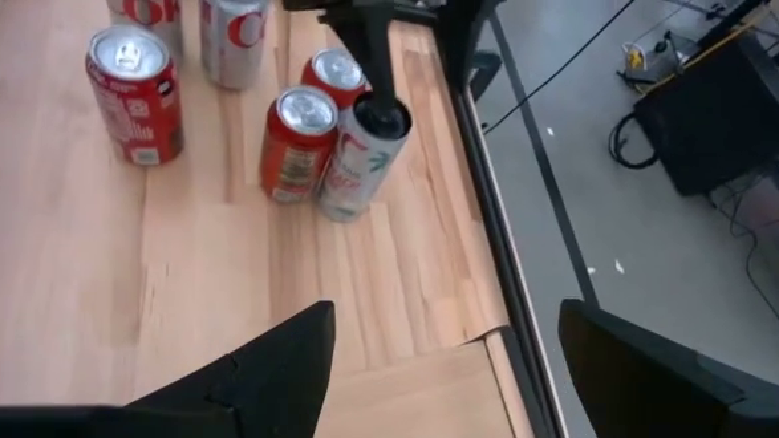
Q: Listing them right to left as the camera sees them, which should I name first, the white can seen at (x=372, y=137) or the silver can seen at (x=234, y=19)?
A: the white can
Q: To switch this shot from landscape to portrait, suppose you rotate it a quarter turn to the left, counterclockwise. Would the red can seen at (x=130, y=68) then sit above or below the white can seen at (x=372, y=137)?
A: below
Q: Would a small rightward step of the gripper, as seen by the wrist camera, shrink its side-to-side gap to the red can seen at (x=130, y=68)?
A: no
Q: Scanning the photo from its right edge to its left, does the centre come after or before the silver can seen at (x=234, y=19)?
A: before
